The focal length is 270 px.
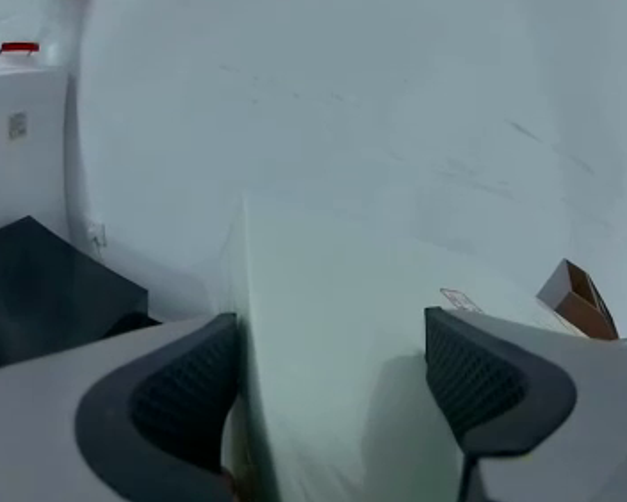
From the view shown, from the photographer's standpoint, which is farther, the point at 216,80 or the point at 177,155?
the point at 177,155

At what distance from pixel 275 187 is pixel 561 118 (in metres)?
0.725

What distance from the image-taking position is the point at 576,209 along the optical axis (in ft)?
1.824

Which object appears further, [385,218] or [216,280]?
[216,280]

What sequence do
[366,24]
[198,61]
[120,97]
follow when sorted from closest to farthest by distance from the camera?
[366,24]
[198,61]
[120,97]

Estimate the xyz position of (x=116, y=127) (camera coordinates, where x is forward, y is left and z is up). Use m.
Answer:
(0.569, 0.526, 0.293)

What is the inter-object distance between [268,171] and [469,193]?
48.0 cm

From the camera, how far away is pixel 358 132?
1.710 feet

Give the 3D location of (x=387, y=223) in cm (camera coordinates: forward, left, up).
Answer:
(63.0, -17.7, 6.3)

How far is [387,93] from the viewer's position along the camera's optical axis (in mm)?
469

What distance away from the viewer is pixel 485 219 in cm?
60.0

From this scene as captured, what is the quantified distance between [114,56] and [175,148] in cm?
29.4

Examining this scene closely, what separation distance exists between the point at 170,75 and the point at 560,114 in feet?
3.077

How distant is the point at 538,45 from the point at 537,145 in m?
0.236

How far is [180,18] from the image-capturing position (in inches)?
16.30

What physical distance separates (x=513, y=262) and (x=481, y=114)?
1.434 ft

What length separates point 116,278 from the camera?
0.564m

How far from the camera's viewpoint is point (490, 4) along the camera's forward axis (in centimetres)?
32.8

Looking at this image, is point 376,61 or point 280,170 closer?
point 376,61

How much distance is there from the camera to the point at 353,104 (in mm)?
489

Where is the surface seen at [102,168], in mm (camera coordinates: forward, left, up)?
(640, 609, 202)

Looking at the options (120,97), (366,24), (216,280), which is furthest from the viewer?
(216,280)

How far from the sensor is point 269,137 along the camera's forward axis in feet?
1.797
